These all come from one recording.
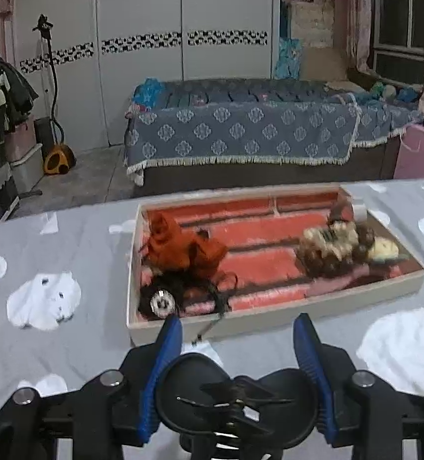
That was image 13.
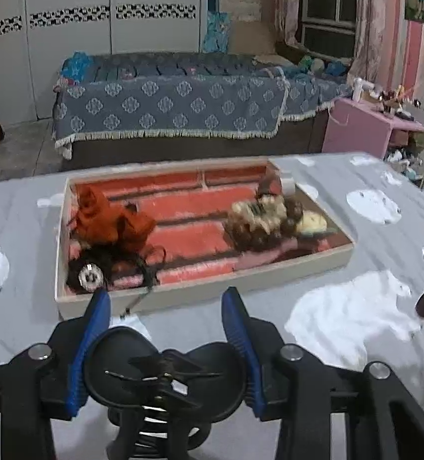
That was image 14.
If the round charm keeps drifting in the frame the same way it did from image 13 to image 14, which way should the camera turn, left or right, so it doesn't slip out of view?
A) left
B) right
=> A
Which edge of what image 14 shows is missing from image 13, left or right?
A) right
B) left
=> A
